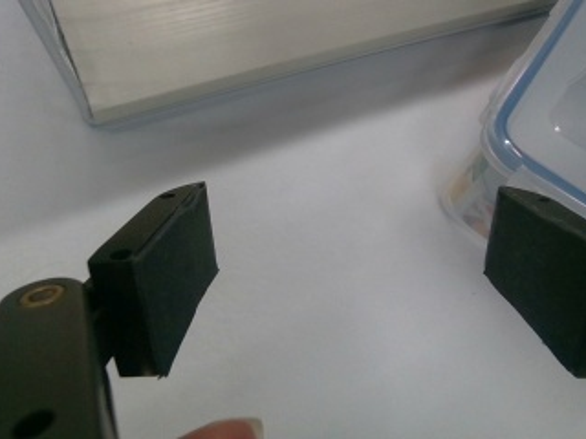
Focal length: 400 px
Query: I'd like the distance from the camera to the point at (x=462, y=253).
(a) 0.419m
(b) 0.296m
(c) 0.147m
(d) 0.208m
Result: (d) 0.208m
Query: From this vantage point, how far off is the point at (x=37, y=154)?
(a) 0.207m
(b) 0.330m
(c) 0.527m
(d) 0.130m
Result: (a) 0.207m
Query: I want to know how far the point at (x=326, y=55) is from the camera.
(a) 0.080m
(b) 0.422m
(c) 0.242m
(d) 0.139m
Result: (c) 0.242m
